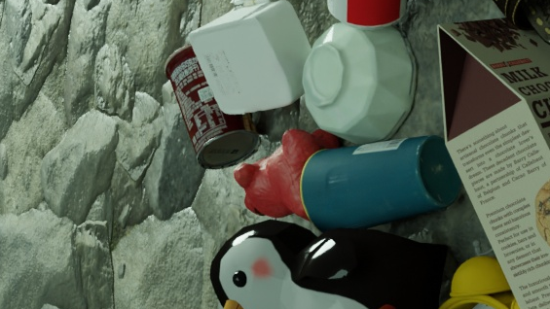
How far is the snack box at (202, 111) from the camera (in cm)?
94.4
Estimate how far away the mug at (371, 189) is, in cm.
74.4
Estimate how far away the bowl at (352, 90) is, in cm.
79.5
